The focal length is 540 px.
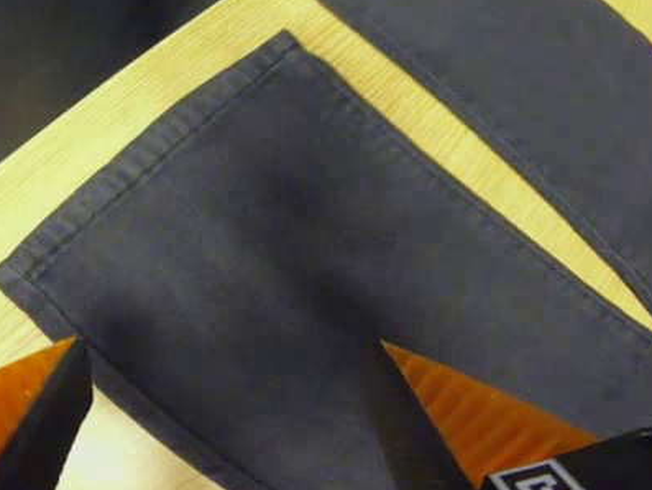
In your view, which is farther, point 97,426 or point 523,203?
point 523,203

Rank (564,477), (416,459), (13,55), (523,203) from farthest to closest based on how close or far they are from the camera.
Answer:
(13,55) > (523,203) > (416,459) > (564,477)

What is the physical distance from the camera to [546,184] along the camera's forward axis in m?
0.266

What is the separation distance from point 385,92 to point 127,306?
172mm

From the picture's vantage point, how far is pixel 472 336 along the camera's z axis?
23.5 cm

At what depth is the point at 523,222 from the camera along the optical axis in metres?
0.258

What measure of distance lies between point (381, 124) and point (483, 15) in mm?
122

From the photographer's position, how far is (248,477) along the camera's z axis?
200 millimetres

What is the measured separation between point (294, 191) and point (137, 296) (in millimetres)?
86

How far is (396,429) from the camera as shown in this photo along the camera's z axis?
120 mm

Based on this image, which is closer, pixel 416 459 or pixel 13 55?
pixel 416 459

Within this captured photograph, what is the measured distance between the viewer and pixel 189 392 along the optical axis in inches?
8.03

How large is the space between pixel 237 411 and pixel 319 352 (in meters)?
0.044

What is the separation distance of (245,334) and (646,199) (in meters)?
0.249

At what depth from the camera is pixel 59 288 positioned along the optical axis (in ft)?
0.659

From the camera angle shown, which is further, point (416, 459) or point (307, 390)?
point (307, 390)

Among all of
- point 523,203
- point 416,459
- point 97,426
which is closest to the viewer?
point 416,459

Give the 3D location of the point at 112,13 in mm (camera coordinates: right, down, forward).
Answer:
(-322, -396, 681)

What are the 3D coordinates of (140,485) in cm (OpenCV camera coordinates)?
(-6.9, 11.9, 19.1)

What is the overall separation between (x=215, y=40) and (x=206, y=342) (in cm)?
16.9

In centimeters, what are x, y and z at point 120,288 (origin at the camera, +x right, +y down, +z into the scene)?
(-8.4, 2.3, 20.7)

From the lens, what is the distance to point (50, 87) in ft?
2.443

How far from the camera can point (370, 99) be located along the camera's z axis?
0.256 meters
